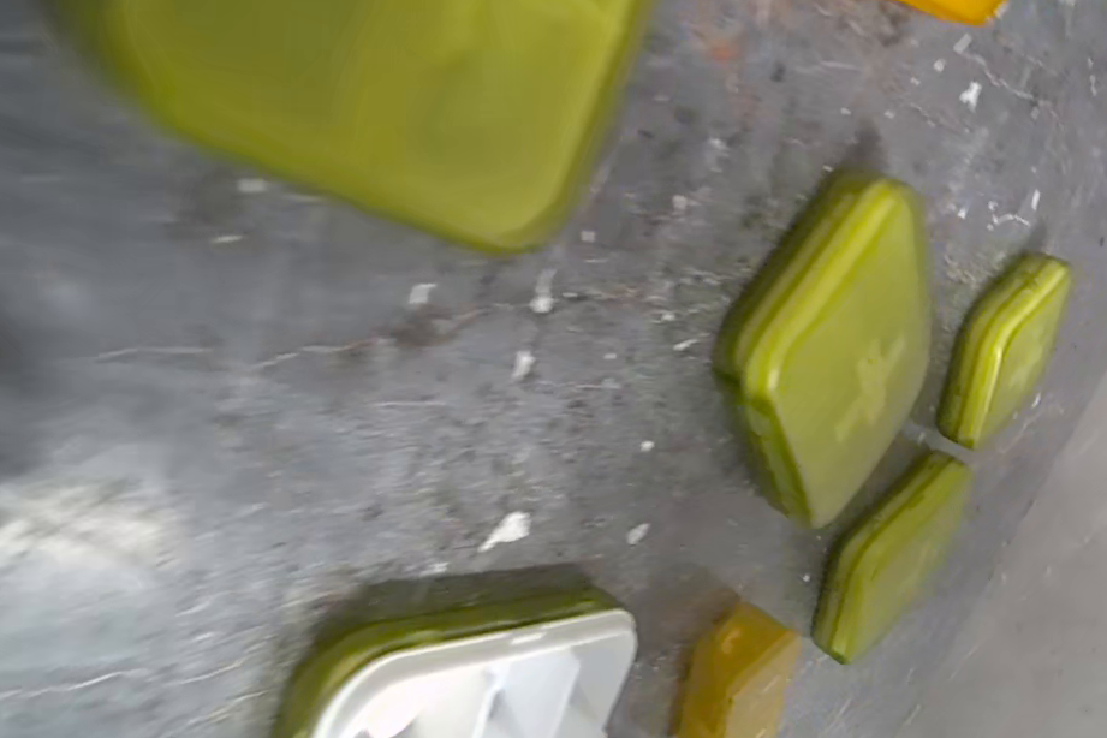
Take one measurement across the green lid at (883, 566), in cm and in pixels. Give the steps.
Physical size ≈ 10.1 cm
Edge pixels: (816, 637), (970, 477)
Apparent size = √((970 − 816)² + (637 − 477)²) = 222 px
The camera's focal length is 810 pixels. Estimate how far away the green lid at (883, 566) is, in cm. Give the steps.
Distance = focal length × physical size / apparent size = 810 × 10.1 / 222 = 36.9 cm
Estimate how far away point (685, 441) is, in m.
0.217
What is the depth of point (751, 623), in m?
0.283
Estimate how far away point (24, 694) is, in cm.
11.5
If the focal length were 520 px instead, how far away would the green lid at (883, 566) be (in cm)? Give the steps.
Distance = focal length × physical size / apparent size = 520 × 10.1 / 222 = 23.7 cm
